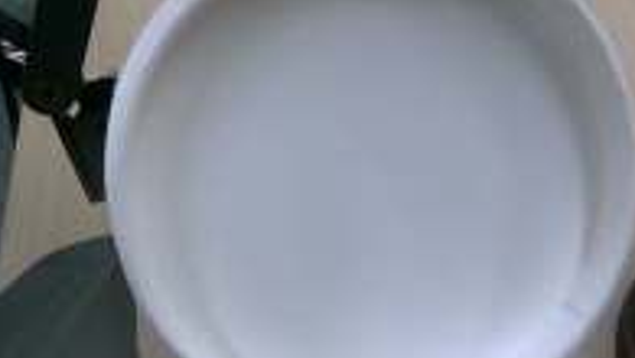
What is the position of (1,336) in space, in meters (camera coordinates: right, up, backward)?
(-0.032, -0.016, -0.072)

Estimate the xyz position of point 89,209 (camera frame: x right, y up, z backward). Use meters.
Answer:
(-0.096, -0.013, -0.304)

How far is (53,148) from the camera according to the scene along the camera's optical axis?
0.33 metres

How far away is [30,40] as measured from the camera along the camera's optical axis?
130mm

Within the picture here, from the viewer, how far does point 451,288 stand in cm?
9.5

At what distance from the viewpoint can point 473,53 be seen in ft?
0.29

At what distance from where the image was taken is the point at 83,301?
0.259ft

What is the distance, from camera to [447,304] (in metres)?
0.10

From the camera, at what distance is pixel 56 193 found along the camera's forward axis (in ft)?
1.02

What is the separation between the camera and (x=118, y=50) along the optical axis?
0.38 m

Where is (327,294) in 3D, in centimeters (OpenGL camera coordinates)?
(0.1, -1.6, -9.5)

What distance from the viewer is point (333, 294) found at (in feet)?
0.31
